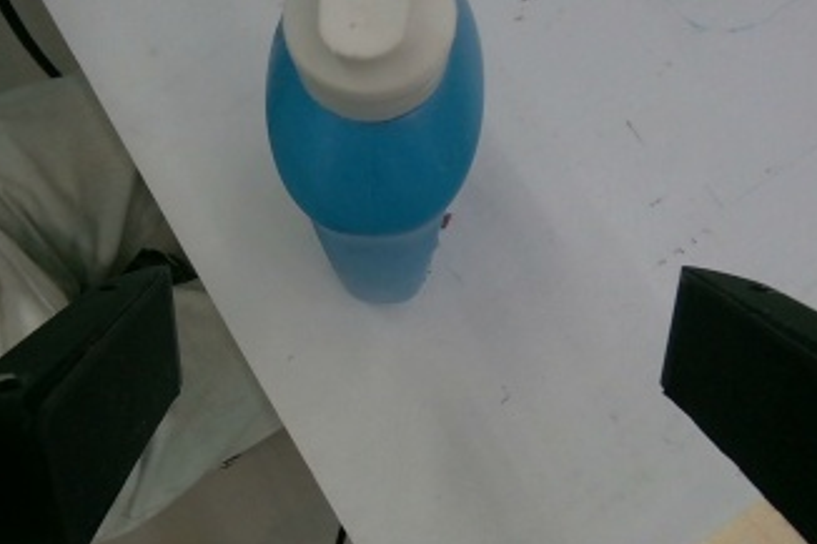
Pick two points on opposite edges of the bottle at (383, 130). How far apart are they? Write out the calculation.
Physical size ≈ 4.8 cm
Endpoints: (269, 130), (479, 130)
Size in pixels = 479 − 269 = 210 px
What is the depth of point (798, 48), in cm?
29.6
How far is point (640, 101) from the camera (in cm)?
29.5
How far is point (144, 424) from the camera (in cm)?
8.4
